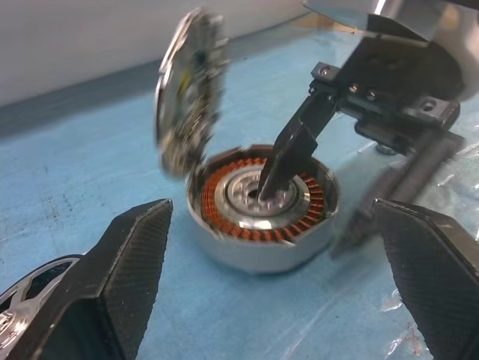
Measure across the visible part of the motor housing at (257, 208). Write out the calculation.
Actual size ≈ 8.9 cm
Endpoints: (186, 186), (331, 231)
Size in pixels = √((331 - 186)² + (231 - 186)²) = 152 px
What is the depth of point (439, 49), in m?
0.126
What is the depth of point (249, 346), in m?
0.140
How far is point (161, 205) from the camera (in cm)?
9.6
